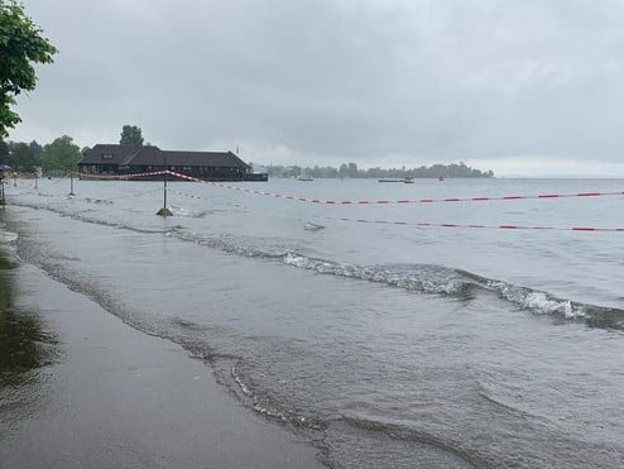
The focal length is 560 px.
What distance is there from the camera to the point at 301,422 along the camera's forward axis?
163 inches

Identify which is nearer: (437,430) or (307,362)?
(437,430)

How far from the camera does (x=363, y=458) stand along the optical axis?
363 centimetres

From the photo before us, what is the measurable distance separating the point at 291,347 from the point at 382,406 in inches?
74.1

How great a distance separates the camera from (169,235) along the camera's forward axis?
18.6 metres

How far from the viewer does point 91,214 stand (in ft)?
91.9

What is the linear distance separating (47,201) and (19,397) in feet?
120

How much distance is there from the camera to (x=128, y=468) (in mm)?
3304

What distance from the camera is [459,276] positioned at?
12.3 metres

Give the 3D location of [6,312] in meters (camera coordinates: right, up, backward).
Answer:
(-3.67, -0.94, -6.72)

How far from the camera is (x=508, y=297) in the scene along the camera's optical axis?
9.93 metres

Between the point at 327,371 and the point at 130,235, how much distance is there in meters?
13.8

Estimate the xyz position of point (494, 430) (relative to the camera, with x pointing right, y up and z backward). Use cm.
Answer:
(136, -146, -417)

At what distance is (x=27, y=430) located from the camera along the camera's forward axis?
373 centimetres

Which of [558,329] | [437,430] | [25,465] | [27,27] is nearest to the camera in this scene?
[25,465]

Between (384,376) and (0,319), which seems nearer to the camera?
(384,376)

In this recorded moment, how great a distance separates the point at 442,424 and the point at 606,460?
1.11 metres

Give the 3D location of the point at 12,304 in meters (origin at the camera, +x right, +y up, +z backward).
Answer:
(-3.86, -0.89, -7.17)

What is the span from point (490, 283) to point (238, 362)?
24.1 feet

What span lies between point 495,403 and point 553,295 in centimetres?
684

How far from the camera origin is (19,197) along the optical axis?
4007 cm

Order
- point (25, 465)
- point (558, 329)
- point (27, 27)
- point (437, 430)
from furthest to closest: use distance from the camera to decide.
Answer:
point (27, 27) > point (558, 329) > point (437, 430) > point (25, 465)

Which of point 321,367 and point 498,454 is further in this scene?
point 321,367
